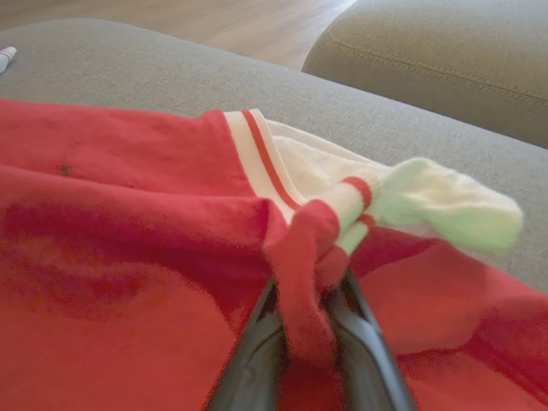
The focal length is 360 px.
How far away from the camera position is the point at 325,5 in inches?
61.66

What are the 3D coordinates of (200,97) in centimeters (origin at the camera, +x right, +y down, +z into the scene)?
(-5.8, -8.7, 29.4)

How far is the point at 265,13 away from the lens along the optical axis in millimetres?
1484

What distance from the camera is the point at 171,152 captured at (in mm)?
193

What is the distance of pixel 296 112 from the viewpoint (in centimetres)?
28.0

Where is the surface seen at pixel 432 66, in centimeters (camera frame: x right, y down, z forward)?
(19.3, -17.0, 41.7)

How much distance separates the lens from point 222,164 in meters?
0.186

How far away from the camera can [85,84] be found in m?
0.313

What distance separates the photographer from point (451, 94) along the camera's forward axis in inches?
16.07

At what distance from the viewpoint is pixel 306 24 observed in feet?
4.583

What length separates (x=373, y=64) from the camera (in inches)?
17.45

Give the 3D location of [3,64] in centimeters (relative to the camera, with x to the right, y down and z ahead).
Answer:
(-23.9, -12.5, 32.7)
